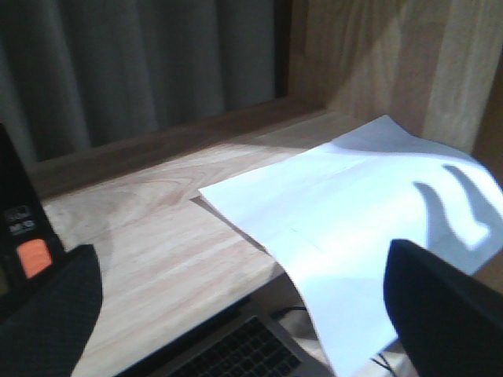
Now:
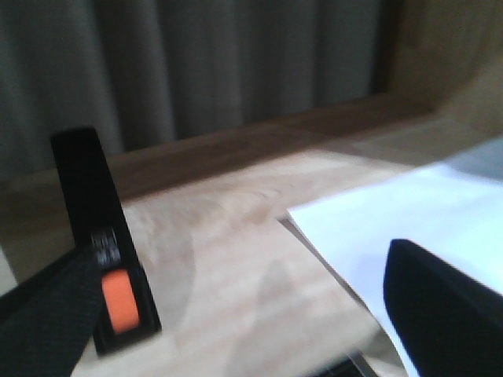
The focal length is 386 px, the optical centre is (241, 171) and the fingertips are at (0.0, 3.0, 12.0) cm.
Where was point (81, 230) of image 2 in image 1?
out of view
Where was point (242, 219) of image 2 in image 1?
[157, 203]
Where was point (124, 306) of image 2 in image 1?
[38, 262]
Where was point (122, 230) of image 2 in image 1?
[35, 208]
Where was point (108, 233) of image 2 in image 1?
[21, 210]
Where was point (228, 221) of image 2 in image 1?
[144, 206]
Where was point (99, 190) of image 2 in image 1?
[10, 176]
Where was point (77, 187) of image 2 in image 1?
out of view
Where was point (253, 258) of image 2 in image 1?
[167, 231]
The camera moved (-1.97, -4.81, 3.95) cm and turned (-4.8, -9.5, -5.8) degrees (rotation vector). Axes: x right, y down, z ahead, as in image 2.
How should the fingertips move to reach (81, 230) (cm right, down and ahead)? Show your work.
Match in image 1: out of view, so can't triangulate
Depth ≈ 23.9 cm
Right of the camera = (x - centre x) * depth / focal length = (81 - 241) * 23.9 / 386 = -9.9 cm
Down from the camera = (y - centre y) * depth / focal length = (230 - 171) * 23.9 / 386 = 3.7 cm
Offset = (right, down, depth) - fingertips = (-9.9, 3.7, 23.9) - (0.0, 3.0, 12.0) = (-9.9, 0.7, 11.9) cm
Between the fingers? no
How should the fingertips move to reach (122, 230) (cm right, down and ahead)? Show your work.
Match in image 1: (35, 208)
Lens distortion: small
Corrected for the turn = (35, 208) rotated by (4.8, 9.5, 5.8) degrees = (111, 158)
Shift in y = 158 - 230 = -72 px
Pixels from centre = 158 - 171 = -13 px
Depth = (focal length * move down - pixels from centre * move ahead) / shift = (386 * (-4.81) - (-13) * 3.95) / (-72) = (-1856.66 - (-51.35)) / (-72) = -1805.31 / (-72) = 25.1 cm
Right of the camera = (x - centre x) * depth / focal length = (122 - 241) * 25.1 / 386 = -7.7 cm
Down from the camera = (y - centre y) * depth / focal length = (230 - 171) * 25.1 / 386 = 3.8 cm
Offset = (right, down, depth) - fingertips = (-7.7, 3.8, 25.1) - (0.0, 3.0, 12.0) = (-7.7, 0.8, 13.1) cm
Between the fingers? no
